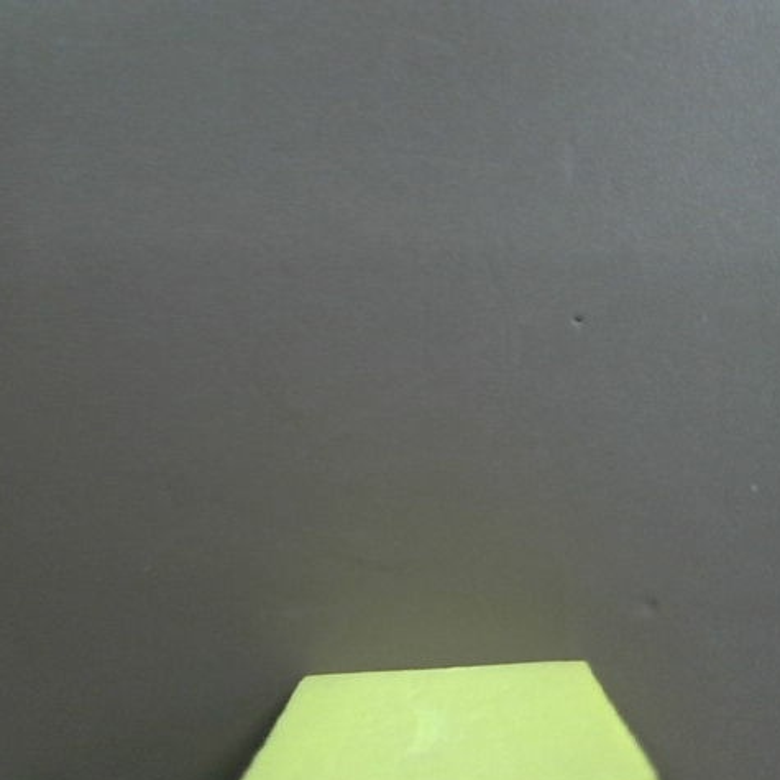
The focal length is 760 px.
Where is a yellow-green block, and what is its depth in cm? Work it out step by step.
Position in the image: (529, 723)
Endpoints: (276, 724), (624, 724)
Size in the image = 624 - 276 = 348 px
Physical size: about 6.1 cm
Depth = focal length * physical size / size in the image = 760 * 6.1 / 348 = 13.3 cm
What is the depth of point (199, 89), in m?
0.180
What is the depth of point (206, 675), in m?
0.170
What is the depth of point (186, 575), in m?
0.172
